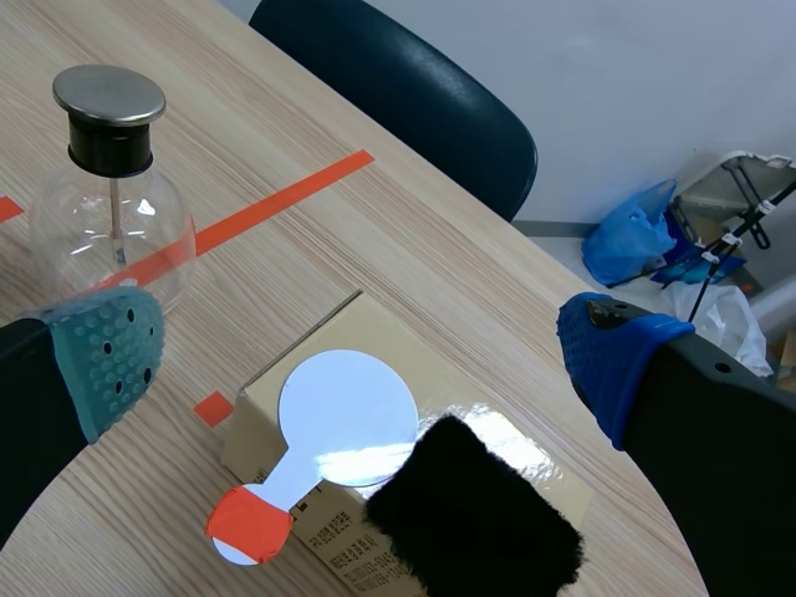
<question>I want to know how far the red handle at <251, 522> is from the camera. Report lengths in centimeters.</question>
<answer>19.2</answer>
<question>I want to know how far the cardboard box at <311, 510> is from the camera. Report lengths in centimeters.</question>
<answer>24.9</answer>
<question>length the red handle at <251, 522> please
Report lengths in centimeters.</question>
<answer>3.1</answer>
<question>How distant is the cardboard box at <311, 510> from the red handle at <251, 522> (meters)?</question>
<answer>0.061</answer>
